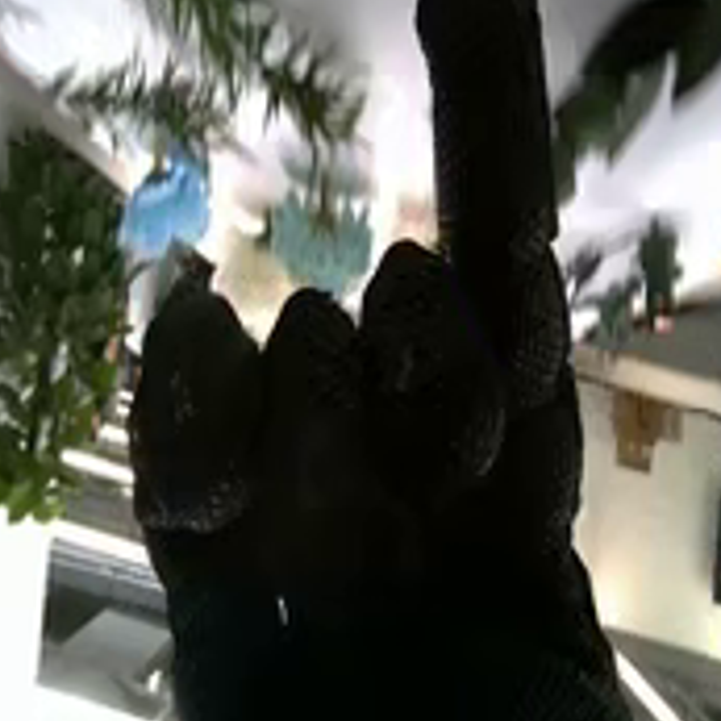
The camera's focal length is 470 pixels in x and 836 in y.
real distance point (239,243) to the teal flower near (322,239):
88 millimetres
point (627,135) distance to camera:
129 millimetres
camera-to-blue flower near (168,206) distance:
221 millimetres
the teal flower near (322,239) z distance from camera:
212 millimetres
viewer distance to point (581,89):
118 millimetres
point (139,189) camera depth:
218 millimetres
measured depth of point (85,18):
154 millimetres
